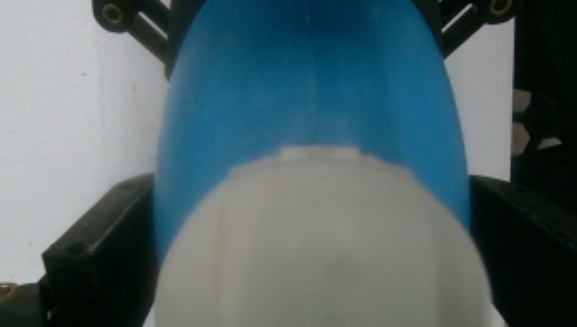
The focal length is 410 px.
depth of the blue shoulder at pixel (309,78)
7.5 centimetres from the camera.

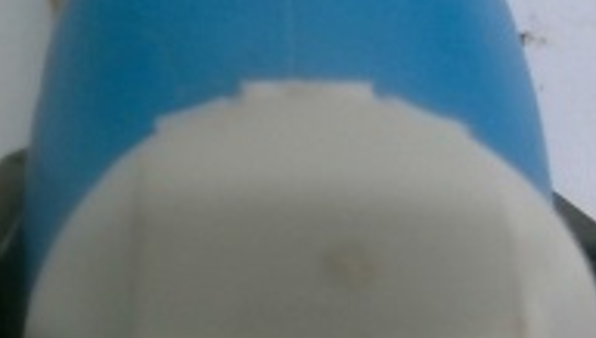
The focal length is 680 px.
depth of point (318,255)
5.7 centimetres from the camera.

